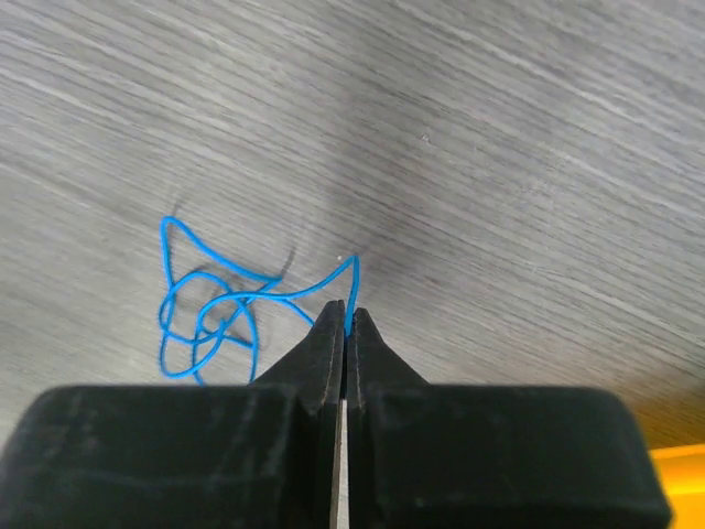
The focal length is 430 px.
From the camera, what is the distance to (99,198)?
6.27 inches

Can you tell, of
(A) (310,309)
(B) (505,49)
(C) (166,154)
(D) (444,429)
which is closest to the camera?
(D) (444,429)

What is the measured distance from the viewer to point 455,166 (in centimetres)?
13.5

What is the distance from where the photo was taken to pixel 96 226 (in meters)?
0.17

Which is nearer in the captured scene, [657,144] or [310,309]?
[657,144]

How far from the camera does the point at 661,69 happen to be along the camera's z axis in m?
0.12

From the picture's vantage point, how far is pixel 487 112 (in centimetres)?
12.6

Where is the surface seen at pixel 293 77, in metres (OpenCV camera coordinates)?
(-0.018, -0.056, 0.130)

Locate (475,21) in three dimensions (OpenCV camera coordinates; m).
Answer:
(0.033, -0.066, 0.116)

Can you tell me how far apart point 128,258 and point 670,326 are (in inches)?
7.95

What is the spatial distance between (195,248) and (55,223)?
58 mm

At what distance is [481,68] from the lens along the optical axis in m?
0.12

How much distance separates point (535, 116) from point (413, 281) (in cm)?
6.6

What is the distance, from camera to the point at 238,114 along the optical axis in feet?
0.45

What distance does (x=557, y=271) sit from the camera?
145 millimetres

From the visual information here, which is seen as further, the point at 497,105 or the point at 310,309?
the point at 310,309

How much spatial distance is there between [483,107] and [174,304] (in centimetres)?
13.7
